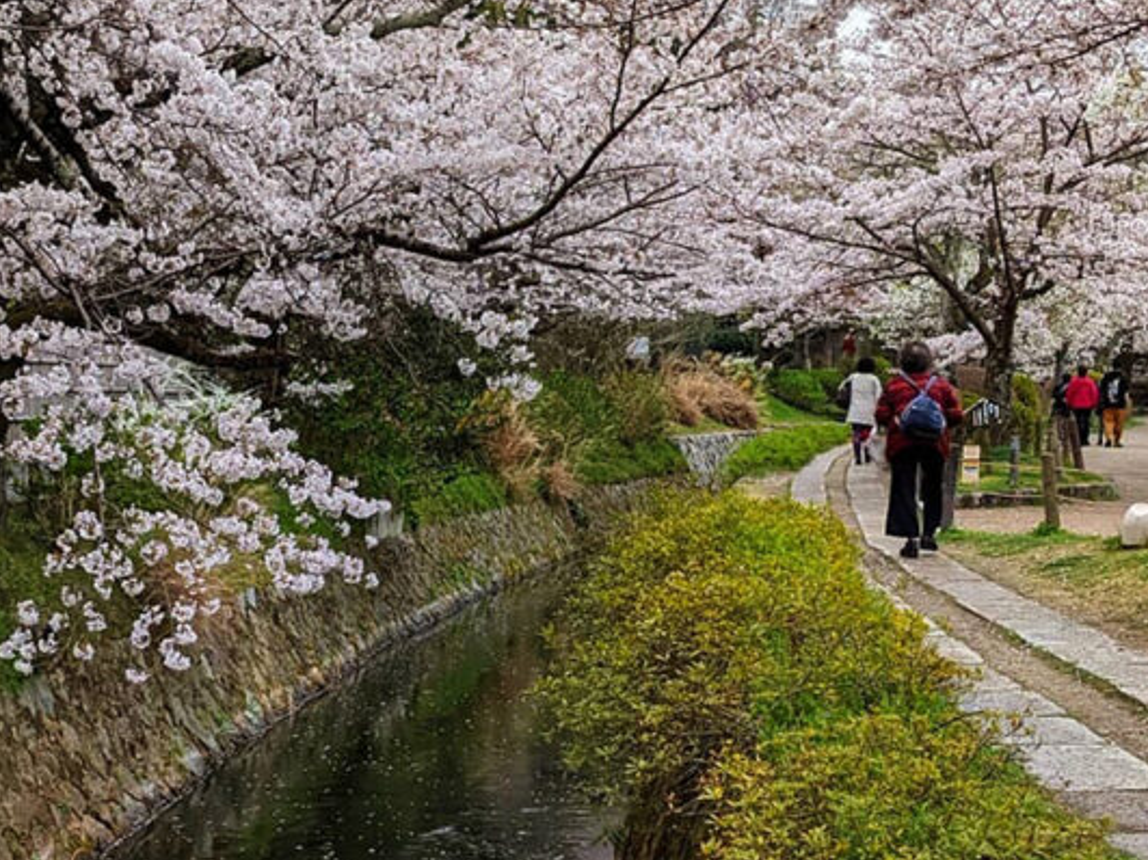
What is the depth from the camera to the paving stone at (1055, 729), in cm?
622.3
